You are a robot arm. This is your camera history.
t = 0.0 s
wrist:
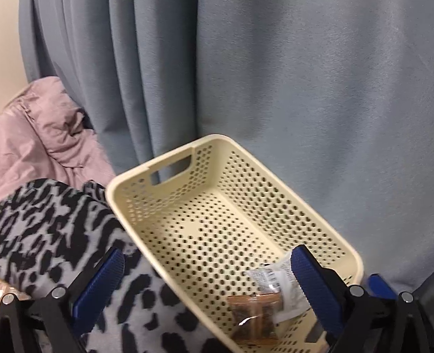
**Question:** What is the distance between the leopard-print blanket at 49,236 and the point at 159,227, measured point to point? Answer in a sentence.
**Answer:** They're about 16 centimetres apart.

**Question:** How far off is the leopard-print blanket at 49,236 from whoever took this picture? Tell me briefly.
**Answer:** 17 centimetres or so.

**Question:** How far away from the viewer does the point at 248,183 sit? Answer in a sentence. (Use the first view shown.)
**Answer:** The depth is 31 centimetres.

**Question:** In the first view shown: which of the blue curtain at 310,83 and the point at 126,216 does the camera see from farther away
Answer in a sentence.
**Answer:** The point at 126,216 is farther.

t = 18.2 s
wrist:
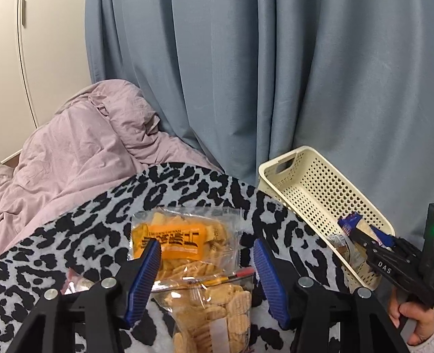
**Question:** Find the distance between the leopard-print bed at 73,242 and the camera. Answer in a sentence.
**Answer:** I'd say 23 centimetres.

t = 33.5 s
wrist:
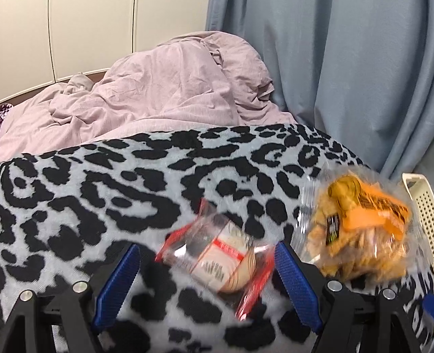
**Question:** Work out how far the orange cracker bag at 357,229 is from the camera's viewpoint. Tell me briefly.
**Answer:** 11 centimetres or so.

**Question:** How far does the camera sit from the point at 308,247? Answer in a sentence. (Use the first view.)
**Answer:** It's 27 centimetres away.

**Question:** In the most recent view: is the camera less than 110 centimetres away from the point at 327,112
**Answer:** yes

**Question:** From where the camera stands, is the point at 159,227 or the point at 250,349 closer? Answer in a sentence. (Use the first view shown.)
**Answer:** The point at 250,349 is closer.

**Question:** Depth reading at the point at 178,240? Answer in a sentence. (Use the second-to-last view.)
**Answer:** The point at 178,240 sits about 18 centimetres away.

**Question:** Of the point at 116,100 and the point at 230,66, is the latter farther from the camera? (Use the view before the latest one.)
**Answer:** no

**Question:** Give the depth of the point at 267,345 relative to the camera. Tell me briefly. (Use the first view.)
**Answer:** 20 centimetres.

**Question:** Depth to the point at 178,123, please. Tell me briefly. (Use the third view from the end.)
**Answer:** 27 centimetres, roughly.

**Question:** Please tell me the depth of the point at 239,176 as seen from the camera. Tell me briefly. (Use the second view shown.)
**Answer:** Roughly 48 centimetres from the viewpoint.

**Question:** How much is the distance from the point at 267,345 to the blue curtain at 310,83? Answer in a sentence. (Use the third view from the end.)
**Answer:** That's roughly 32 centimetres.

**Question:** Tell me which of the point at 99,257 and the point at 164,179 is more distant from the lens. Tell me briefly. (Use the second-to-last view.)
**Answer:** The point at 164,179.

